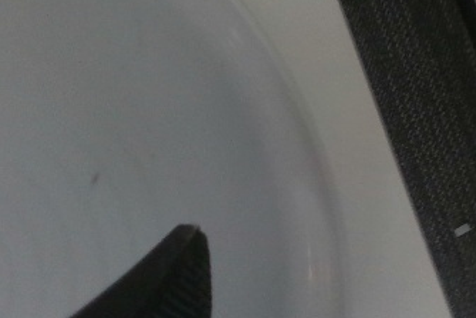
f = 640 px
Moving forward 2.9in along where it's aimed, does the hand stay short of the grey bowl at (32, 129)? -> no
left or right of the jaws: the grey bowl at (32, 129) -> left
